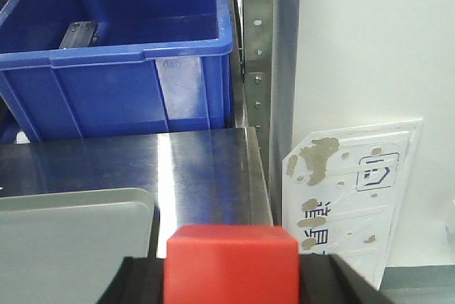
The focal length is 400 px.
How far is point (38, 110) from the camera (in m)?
0.576
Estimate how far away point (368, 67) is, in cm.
76.6
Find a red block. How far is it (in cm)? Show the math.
Location: (231, 297)
Endpoints: (163, 300), (298, 301)
Size in the image = √((298 − 163)² + (301 − 300)²) = 135 px
True size ≈ 3.3 cm
Distance = focal length × true size / size in the image = 400 × 3.3 / 135 = 9.8 cm
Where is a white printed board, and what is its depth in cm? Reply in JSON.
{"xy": [350, 189], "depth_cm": 97.4}
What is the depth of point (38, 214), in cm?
48.2
